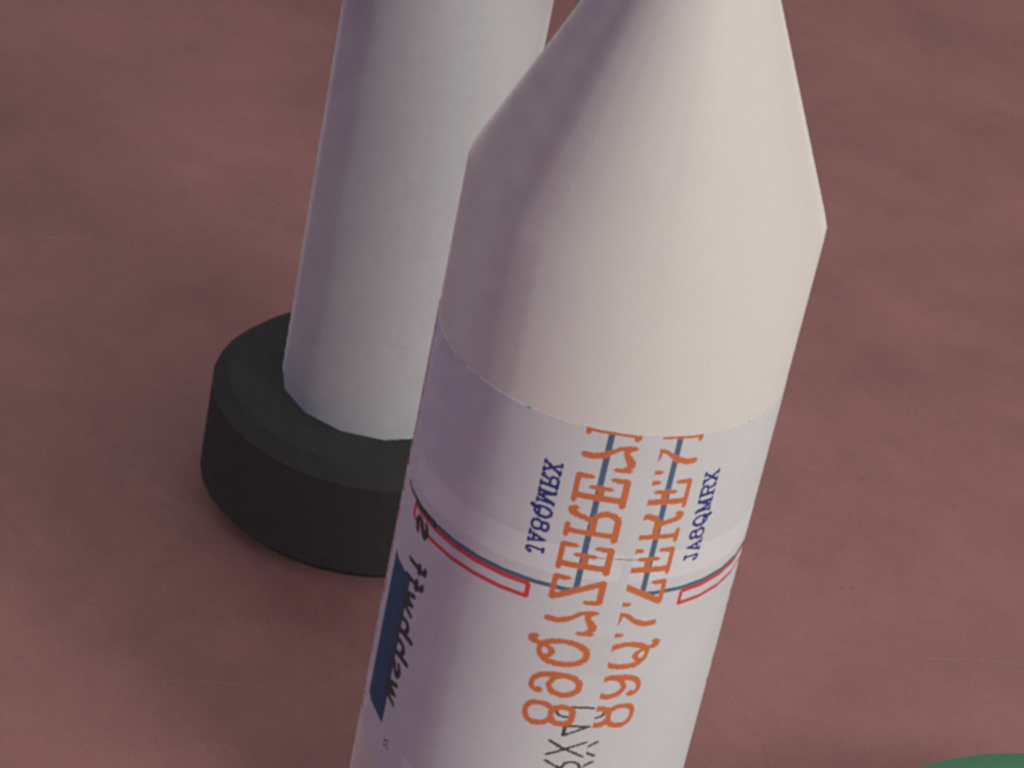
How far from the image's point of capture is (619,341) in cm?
62.2

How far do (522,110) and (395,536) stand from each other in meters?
0.113

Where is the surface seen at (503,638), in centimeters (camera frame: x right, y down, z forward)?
(-0.2, 5.4, 66.5)

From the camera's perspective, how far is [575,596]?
655 mm

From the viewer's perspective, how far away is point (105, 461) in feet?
2.804

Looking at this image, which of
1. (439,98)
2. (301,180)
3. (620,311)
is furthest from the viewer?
(301,180)

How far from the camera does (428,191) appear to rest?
78.4cm

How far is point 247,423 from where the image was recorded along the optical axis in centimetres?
82.2

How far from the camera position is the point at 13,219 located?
95.4cm

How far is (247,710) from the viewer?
776 millimetres

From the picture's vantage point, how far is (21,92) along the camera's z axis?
1.022m

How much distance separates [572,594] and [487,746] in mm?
46

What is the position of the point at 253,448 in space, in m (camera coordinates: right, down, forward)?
(-0.068, 0.017, 0.819)

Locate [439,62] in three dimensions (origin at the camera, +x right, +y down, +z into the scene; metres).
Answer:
(-0.018, -0.079, 0.765)

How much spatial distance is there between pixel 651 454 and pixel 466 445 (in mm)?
41

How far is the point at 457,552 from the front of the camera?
0.662 meters

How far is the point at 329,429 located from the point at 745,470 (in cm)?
19.4

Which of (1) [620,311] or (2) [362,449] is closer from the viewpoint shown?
(1) [620,311]

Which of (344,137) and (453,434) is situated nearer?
(453,434)

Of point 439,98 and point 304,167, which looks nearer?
point 439,98

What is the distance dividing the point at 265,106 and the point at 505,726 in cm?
41.3

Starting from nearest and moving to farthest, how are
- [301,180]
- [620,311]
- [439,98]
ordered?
1. [620,311]
2. [439,98]
3. [301,180]
